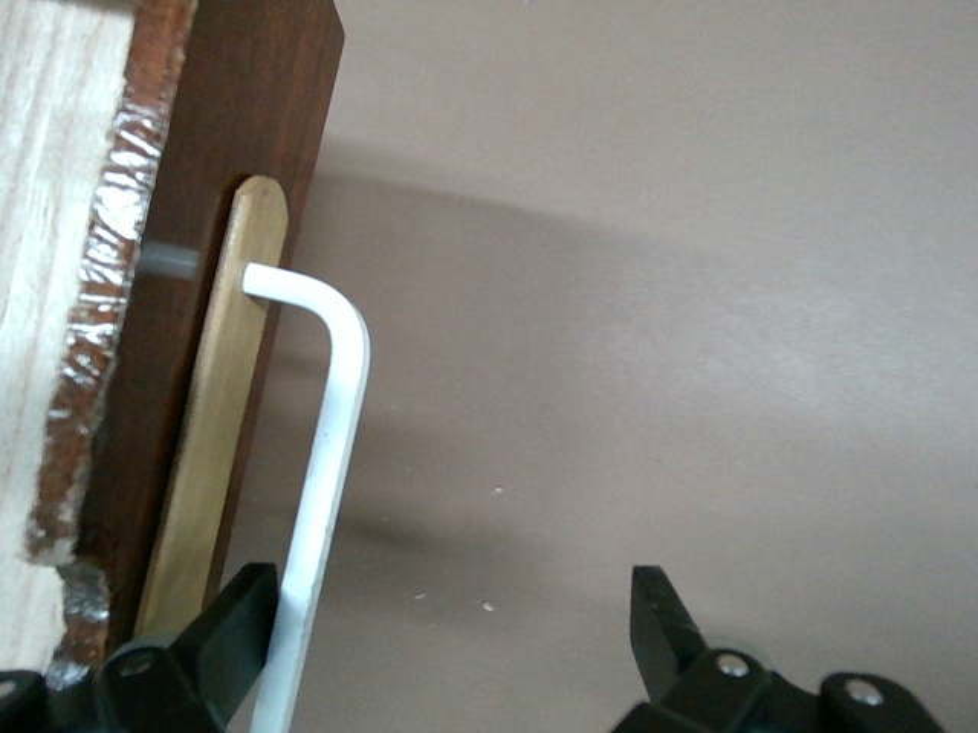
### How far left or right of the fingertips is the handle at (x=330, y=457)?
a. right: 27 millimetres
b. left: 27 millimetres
b

